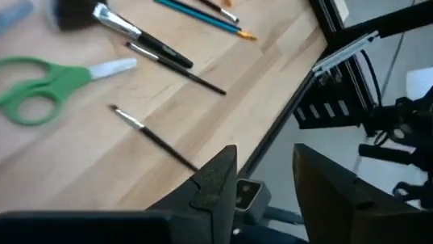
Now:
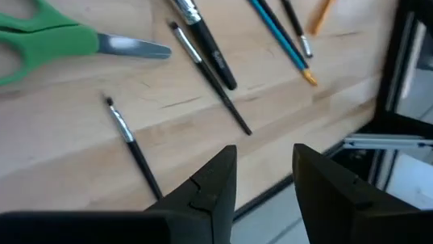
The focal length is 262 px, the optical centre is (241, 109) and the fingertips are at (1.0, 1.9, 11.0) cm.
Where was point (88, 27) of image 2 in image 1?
[79, 67]
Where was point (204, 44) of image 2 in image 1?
[154, 46]
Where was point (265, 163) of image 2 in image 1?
[253, 112]
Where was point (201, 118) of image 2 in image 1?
[182, 96]
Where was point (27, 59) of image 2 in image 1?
[57, 98]
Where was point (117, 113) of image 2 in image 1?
[124, 113]
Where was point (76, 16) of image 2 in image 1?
[69, 64]
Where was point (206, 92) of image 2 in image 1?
[174, 77]
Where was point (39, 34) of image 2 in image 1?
[56, 81]
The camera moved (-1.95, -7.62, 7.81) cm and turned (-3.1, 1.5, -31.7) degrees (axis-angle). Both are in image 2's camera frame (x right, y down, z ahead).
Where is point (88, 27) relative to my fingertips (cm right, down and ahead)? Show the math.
In image 1: (79, 67)
Lens distortion: small
Corrected for the turn = (79, 67) rotated by (3.1, -1.5, 31.7) degrees = (119, -32)
Disparity in y = -32 − 27 = -59 px
Pixels from centre = -32 − 109 = -141 px
Depth = (focal length × move down − pixels from centre × move ahead) / disparity = (262 × (-7.62) − (-141) × 7.81) / (-59) = (-1996.44 − (-1101.21)) / (-59) = -895.23 / (-59) = 15.2 cm
Right of the camera ≈ -9.0 cm
Down from the camera ≈ -4.8 cm
From the fingertips = (right, down, depth) − fingertips = (-9.0, -4.8, 15.2) − (1.0, 1.9, 11.0) = (-10.0, -6.7, 4.2) cm
Between the fingers? no
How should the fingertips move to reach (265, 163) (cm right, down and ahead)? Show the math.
In image 1: (253, 112)
Lens distortion: small
Corrected for the turn = (253, 112) rotated by (3.1, -1.5, 31.7) degrees = (247, 103)
Disparity in y = 103 − 163 = -60 px
Pixels from centre = 103 − 109 = -6 px
Depth = (focal length × move down − pixels from centre × move ahead) / disparity = (262 × (-7.62) − (-6) × 7.81) / (-60) = (-1996.44 − (-46.86)) / (-60) = -1949.58 / (-60) = 32.5 cm
Right of the camera = (x − centre x) × depth / focal length = (265 − 241) × 32.5 / 262 = 3.0 cm
Down from the camera = (y − centre y) × depth / focal length = (163 − 109) × 32.5 / 262 = 6.7 cm
From the fingertips = (right, down, depth) − fingertips = (3.0, 6.7, 32.5) − (1.0, 1.9, 11.0) = (2.0, 4.8, 21.5) cm
Between the fingers? no
